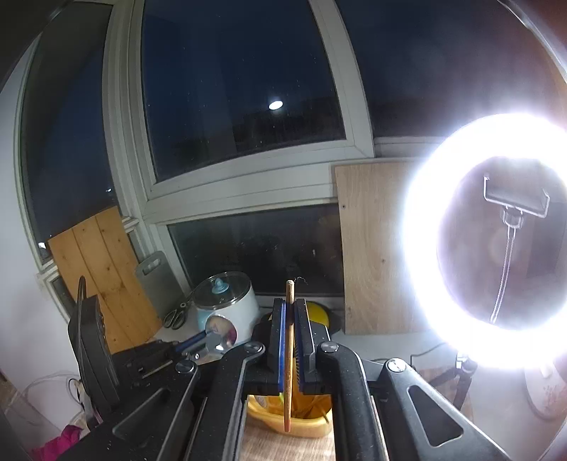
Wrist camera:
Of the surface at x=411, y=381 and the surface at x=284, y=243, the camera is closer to the surface at x=411, y=381.
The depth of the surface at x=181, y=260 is 76.8 centimeters.
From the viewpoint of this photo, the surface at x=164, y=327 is 64.7 centimeters away.
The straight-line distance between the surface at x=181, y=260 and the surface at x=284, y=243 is 42.4 centimeters.
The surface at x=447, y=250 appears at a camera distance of 19.9 centimeters.
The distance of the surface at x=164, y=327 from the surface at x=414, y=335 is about 78.0 centimeters.
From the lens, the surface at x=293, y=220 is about 58.6 centimeters away.
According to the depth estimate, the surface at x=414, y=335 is 45.3 centimeters from the camera.
